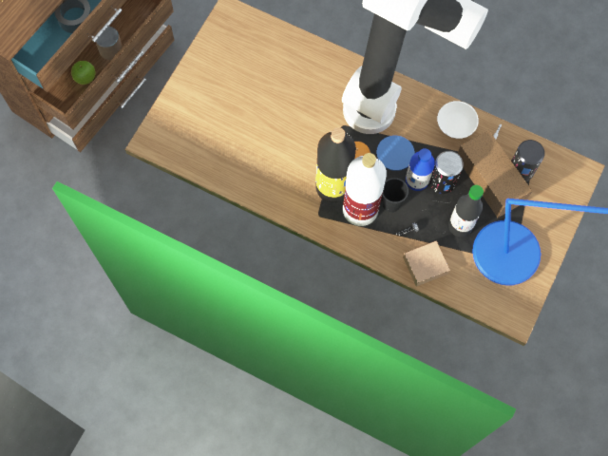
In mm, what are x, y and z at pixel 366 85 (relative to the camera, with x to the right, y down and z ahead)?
(150, -341, 2363)

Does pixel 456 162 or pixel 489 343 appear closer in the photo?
pixel 456 162

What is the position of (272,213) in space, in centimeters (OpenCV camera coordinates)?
(-7.9, -3.6, 243.6)

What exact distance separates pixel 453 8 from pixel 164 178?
4.868 feet

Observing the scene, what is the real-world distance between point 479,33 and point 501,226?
1.41 meters

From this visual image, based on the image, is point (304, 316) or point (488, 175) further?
point (488, 175)

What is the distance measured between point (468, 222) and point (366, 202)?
25.3 centimetres

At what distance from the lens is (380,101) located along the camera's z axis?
239.1 centimetres

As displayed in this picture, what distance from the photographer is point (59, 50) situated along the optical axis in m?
2.96

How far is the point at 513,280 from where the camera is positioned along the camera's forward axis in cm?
236.2

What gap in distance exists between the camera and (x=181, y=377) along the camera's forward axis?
125.35 inches

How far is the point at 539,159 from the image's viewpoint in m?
2.36

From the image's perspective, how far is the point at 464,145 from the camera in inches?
95.20

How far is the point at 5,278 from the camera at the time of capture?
329.1cm

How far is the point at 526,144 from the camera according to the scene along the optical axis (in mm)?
2368

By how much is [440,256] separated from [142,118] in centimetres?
151.4

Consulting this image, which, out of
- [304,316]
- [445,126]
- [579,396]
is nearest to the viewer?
[304,316]
